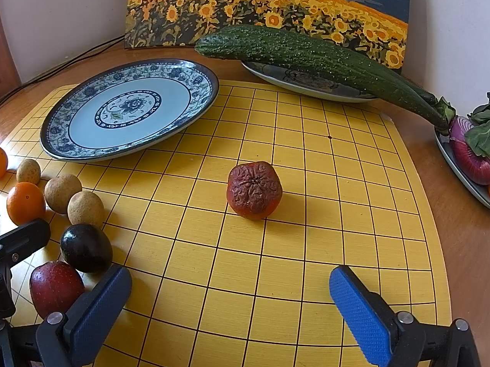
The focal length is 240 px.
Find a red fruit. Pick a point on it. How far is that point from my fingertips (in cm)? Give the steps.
Where the fingertips would meet: pixel (233, 263), depth ~ 12.9 cm
Red fruit: pixel (255, 188), depth ~ 11.5 cm
Forward = object depth - fingertip depth = 11.5 - 12.9 = -1.4 cm
Right of the fingertips ~ 1.0 cm
Down from the fingertips ~ -4.1 cm
Distance = sqrt(forward**2 + right**2 + down**2) = sqrt((-1.4)**2 + 1.0**2 + (-4.1)**2) = 4.4 cm
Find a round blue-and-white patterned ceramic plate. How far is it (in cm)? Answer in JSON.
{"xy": [130, 106], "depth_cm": 19.8}
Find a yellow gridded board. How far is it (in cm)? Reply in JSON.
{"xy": [231, 335], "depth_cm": 9.5}
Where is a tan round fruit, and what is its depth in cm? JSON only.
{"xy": [64, 186], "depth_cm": 11.9}
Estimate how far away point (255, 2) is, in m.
0.269
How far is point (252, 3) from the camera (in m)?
0.272
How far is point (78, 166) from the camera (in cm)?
15.8
